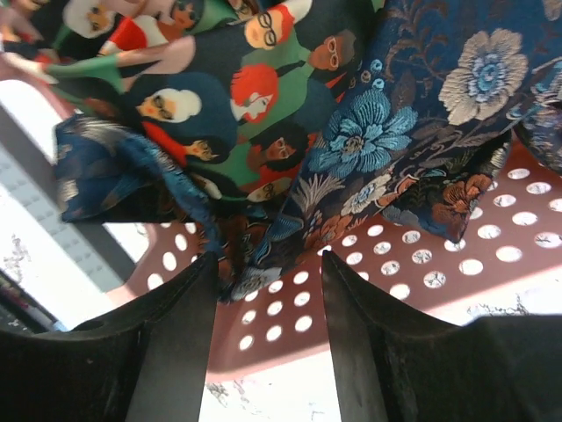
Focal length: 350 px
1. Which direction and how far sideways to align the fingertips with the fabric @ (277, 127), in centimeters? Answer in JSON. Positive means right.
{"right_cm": 0.4}
